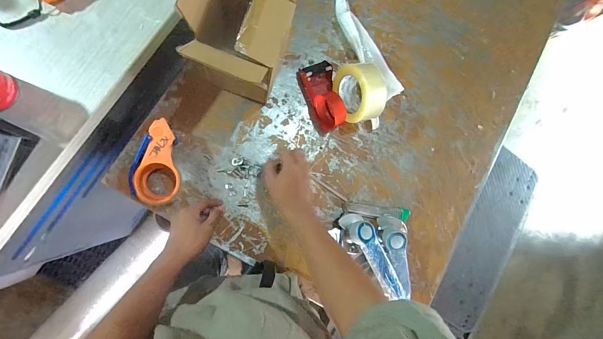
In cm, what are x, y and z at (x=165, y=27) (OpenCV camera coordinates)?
(-24.8, -25.8, 51.6)

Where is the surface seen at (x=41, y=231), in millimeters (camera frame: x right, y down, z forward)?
(-505, 120, 542)

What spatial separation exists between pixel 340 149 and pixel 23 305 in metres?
1.448

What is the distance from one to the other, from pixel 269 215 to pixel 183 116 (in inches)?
10.95

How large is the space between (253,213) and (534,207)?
2.595m

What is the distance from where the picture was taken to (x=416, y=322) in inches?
14.08

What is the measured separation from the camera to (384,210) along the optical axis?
65.8cm

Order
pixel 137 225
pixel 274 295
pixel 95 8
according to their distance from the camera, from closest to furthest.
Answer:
1. pixel 274 295
2. pixel 95 8
3. pixel 137 225

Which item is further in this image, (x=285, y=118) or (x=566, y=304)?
(x=566, y=304)

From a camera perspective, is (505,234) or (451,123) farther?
(505,234)

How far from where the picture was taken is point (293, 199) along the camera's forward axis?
0.520 m

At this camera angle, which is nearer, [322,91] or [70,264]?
[322,91]

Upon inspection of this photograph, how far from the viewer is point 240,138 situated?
0.612 meters

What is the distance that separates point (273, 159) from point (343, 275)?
24.8 centimetres

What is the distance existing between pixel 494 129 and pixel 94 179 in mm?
963

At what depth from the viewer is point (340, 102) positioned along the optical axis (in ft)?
1.961

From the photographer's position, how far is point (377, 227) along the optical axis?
0.638 m

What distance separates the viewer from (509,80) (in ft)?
2.494

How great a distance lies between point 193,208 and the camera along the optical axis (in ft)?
1.661

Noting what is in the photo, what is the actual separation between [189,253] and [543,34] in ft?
3.387

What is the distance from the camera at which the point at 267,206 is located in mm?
614

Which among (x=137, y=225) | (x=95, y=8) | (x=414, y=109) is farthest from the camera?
(x=137, y=225)

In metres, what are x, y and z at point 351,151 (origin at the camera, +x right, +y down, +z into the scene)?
(0.116, -0.043, 0.672)
